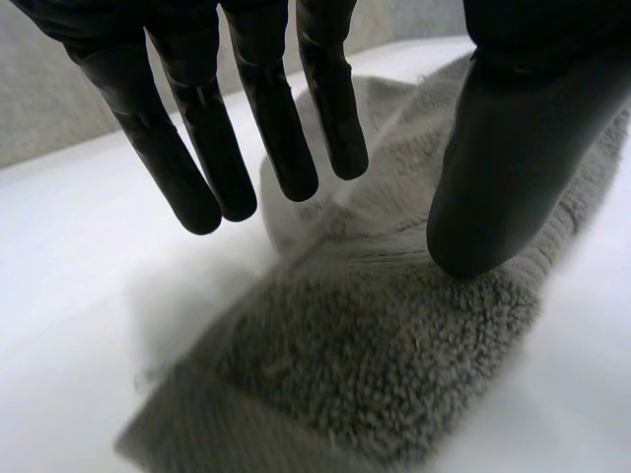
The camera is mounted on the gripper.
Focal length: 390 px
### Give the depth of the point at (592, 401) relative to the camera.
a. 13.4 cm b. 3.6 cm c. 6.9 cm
a.

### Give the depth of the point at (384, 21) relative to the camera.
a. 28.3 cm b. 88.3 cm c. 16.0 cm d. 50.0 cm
b.

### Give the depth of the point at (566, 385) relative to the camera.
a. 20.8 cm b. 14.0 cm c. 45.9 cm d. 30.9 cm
b.

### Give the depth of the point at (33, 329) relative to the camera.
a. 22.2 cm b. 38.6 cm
a.

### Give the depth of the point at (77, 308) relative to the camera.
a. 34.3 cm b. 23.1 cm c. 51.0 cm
b.

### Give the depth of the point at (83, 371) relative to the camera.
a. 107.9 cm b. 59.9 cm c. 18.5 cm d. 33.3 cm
c.

